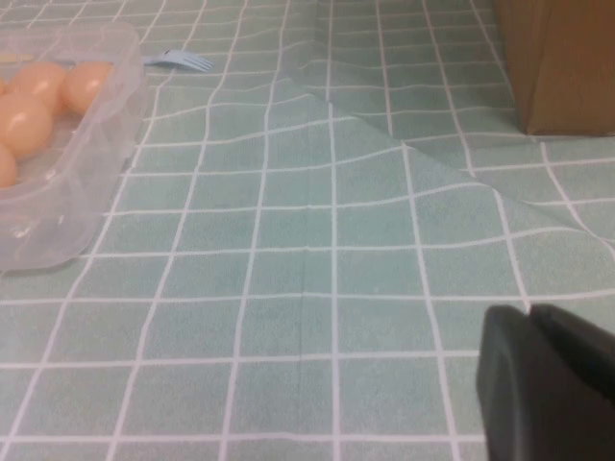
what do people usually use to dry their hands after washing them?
a towel
Along the viewing direction, how far away is pixel column 528, row 133 (millimeters)?
409 millimeters
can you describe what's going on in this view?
a pale green surface with a white grid pattern fills most of the view. on the left there's a clear plastic container holding round orange things, with a light blue fork-like item just behind it. a brown boxy object stands at the top right, and something dark pokes in at the bottom right.
Can you tell me whether the brown box seen at column 562, row 58 or pixel column 371, row 89 is closer to the camera?
The brown box seen at column 562, row 58
What's the distance to pixel column 122, row 427 from the camera position (millimeters)?
257 millimeters
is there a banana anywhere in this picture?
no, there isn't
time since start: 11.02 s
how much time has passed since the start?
11.02 s
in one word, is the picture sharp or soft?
soft
